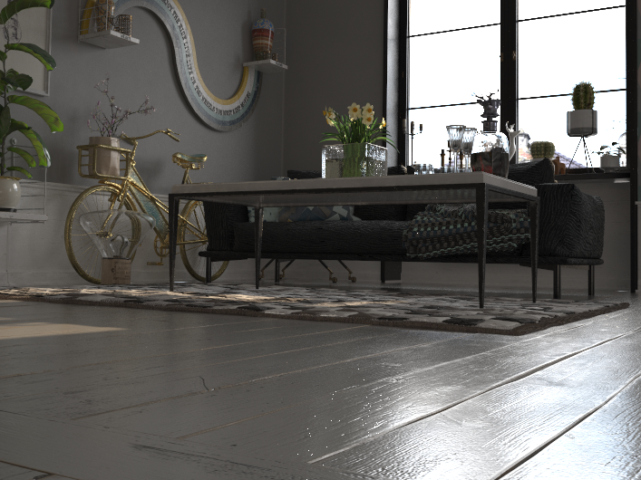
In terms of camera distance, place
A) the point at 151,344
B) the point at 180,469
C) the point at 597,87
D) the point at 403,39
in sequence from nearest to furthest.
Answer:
1. the point at 180,469
2. the point at 151,344
3. the point at 403,39
4. the point at 597,87

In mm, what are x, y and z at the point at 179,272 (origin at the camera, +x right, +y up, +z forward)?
(-989, -227, 5600)

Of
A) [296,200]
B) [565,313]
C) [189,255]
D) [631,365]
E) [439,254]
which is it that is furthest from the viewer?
[189,255]

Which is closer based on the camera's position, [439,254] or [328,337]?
[328,337]

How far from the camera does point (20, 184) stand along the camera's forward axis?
4.37 m

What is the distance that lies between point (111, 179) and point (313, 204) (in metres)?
1.45

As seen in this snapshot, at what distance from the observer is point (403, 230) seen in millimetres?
4426

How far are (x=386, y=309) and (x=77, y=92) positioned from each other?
2.93 meters

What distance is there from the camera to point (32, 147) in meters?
4.27

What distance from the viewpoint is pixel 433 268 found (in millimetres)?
6412

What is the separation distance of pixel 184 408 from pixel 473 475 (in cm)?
41

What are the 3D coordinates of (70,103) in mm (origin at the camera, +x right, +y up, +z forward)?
(-1503, 820, 4711)

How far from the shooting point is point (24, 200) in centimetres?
441

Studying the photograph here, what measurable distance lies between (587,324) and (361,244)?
204 centimetres

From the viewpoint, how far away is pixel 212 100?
232 inches

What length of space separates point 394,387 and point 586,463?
1.41 ft

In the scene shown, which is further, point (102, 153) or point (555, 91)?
point (555, 91)

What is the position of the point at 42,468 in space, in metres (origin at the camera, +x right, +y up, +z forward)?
(-0.25, -0.20, 0.70)

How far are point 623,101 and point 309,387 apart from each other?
36.7m

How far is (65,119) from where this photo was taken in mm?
4680

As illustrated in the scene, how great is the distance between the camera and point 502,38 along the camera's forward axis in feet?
20.0

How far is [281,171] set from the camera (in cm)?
679

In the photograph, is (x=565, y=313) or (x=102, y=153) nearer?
(x=565, y=313)
